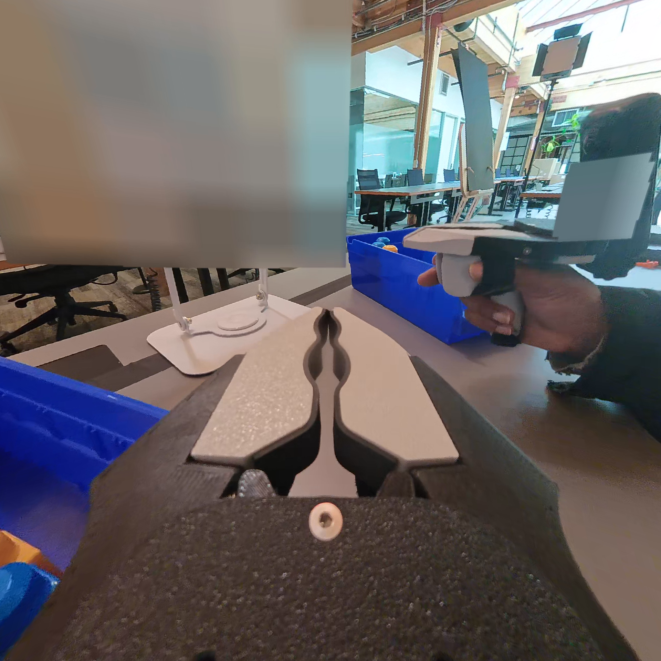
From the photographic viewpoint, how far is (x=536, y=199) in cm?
241.2

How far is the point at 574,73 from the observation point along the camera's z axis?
478.0 centimetres

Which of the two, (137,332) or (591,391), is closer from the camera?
(591,391)

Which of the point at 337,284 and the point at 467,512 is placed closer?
the point at 467,512

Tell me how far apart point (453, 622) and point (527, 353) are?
0.393 meters

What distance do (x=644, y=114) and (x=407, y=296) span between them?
27.4 centimetres

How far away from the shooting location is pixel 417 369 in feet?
0.294

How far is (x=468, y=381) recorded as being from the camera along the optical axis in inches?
12.17

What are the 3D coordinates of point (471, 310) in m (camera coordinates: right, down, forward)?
(0.141, -0.020, 0.277)

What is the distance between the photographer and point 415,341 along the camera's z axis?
1.279 ft

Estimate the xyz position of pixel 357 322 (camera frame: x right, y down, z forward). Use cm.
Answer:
(1.1, -0.3, 11.4)

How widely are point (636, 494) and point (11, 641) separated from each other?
0.355 m

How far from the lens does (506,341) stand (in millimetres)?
271

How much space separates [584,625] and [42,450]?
12.08 inches

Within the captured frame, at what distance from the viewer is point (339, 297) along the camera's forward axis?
0.535 m

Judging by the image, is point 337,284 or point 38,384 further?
point 337,284

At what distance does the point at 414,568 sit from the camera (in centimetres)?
4.4
